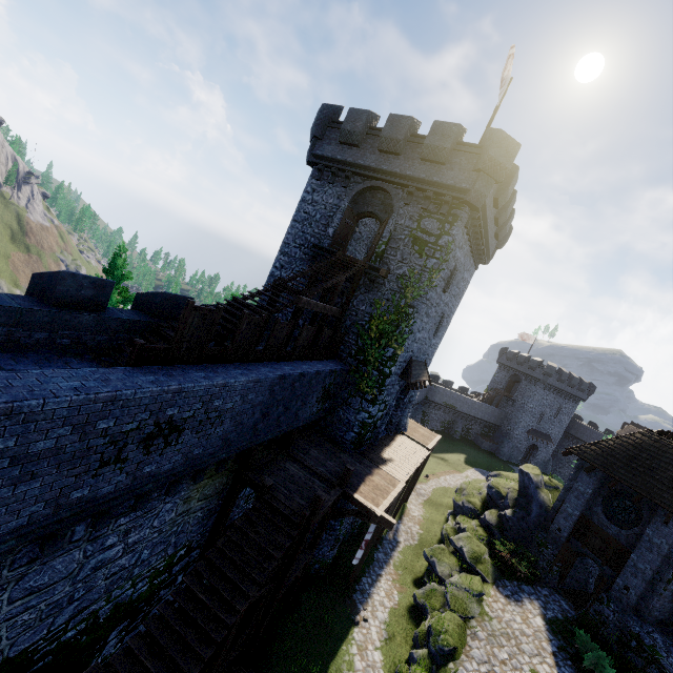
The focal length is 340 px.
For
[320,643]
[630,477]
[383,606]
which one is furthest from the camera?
[630,477]

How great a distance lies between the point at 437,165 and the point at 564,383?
171 feet

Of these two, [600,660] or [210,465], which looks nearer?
[210,465]

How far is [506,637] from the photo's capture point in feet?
50.5

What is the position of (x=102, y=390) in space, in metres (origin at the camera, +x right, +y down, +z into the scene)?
(-4.15, 0.96, 5.96)

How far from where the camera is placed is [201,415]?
28.3 feet

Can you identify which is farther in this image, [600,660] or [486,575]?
[486,575]

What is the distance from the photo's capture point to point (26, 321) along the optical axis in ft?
26.1

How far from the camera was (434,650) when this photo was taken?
1402cm

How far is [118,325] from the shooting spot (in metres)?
9.99

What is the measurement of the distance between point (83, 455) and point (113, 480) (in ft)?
3.89

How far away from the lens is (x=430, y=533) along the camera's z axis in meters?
23.8

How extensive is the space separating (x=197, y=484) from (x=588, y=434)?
68229mm

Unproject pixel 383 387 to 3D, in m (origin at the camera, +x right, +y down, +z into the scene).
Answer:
(2.46, 2.68, 17.67)

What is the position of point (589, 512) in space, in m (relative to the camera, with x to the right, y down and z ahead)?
(14.69, 10.23, 19.55)

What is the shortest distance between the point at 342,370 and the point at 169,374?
1045cm

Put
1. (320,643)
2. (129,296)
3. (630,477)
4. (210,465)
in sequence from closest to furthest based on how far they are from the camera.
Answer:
(210,465)
(320,643)
(630,477)
(129,296)

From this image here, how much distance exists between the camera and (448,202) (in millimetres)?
16547

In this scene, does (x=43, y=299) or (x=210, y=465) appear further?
(x=210, y=465)

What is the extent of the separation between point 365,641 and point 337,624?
1.36 m

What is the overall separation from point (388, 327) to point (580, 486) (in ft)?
50.7

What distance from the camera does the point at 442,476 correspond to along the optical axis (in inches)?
1416

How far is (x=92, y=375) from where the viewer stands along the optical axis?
628 centimetres
